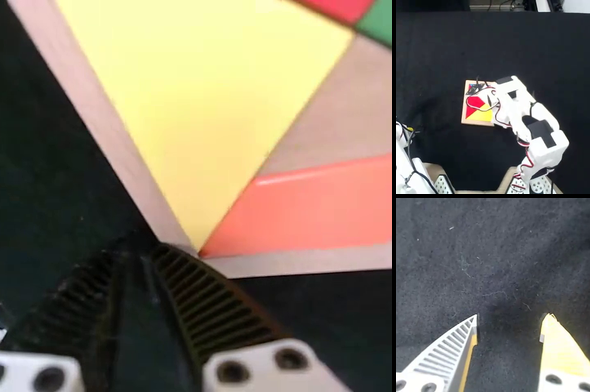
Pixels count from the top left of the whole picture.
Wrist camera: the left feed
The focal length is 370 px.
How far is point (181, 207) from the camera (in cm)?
10.7
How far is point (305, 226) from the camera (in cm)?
10.1
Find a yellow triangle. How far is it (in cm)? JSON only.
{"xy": [194, 90], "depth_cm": 8.4}
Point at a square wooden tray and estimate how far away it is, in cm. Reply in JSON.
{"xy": [87, 106], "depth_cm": 9.3}
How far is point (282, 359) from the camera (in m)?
0.078
